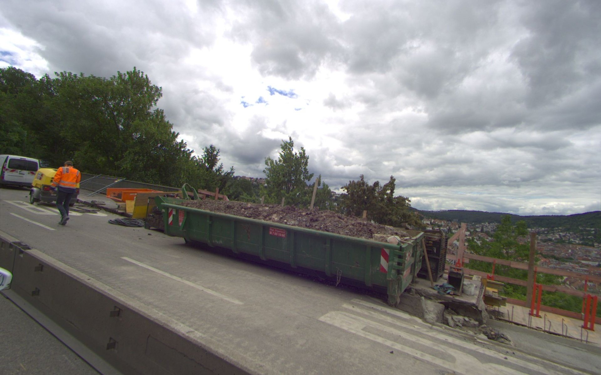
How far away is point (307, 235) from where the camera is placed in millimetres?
5658

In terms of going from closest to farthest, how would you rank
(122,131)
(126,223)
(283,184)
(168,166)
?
1. (126,223)
2. (283,184)
3. (168,166)
4. (122,131)

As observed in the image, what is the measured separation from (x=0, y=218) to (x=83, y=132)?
18.7 meters

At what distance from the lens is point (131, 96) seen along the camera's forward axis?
2218cm

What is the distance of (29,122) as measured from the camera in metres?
45.6

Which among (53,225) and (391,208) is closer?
(53,225)

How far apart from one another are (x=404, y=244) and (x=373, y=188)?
450 inches

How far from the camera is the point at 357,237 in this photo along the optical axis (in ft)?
18.3

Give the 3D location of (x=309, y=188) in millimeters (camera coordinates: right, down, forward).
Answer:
(530, -449, 20926)

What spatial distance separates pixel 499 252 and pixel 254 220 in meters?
18.2

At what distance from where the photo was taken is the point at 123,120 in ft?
73.9

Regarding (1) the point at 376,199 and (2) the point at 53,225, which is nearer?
(2) the point at 53,225

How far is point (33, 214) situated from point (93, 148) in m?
18.1

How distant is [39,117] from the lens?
145ft

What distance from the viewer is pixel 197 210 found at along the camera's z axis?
7104 millimetres

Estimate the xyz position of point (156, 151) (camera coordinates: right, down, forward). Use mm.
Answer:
(-10277, -3032, 21868)

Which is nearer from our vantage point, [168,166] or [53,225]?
[53,225]

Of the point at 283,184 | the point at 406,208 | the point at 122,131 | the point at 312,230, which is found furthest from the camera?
the point at 122,131

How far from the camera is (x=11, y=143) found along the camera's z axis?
248 feet

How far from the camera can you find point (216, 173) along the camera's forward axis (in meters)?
30.1

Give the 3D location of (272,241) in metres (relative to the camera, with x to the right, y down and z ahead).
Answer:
(-0.58, 0.88, 6.19)

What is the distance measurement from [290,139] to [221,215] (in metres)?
15.0

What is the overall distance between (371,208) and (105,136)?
20.2m
